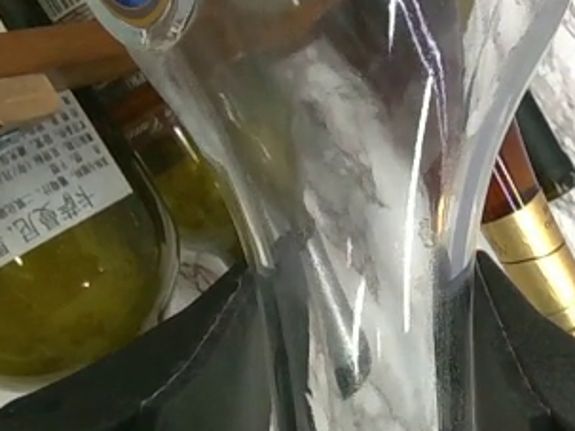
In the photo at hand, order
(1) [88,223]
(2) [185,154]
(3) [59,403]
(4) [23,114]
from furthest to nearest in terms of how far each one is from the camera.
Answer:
(2) [185,154], (1) [88,223], (4) [23,114], (3) [59,403]

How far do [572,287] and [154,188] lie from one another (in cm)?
16.9

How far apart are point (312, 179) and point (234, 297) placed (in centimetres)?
2.2

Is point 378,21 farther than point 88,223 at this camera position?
No

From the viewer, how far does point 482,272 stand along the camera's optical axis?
0.410 ft

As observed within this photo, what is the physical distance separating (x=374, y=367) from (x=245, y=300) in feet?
0.077

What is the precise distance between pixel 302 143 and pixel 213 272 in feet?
0.943

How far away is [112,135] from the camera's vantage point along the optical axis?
8.50 inches

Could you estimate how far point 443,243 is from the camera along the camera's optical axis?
12.0 cm

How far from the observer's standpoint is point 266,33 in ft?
0.374

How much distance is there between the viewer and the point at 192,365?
9.2 centimetres

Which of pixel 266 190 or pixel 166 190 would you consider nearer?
pixel 266 190

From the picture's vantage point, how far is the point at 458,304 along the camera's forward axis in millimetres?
123

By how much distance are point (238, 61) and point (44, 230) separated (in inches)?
3.73

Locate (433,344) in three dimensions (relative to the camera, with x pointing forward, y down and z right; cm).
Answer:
(12.0, 2.1, 2.4)

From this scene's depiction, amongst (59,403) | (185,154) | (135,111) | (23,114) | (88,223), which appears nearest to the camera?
(59,403)

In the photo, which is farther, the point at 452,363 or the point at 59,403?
the point at 452,363

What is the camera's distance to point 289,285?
12.4 centimetres

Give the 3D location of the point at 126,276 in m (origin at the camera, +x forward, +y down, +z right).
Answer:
(0.210, 0.016, -0.042)

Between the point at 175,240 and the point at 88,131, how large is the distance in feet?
0.144

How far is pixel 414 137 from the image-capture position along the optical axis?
0.116 meters

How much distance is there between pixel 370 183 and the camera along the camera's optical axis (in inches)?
4.61

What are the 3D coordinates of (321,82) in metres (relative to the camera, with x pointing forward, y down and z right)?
(0.115, -0.021, 0.005)
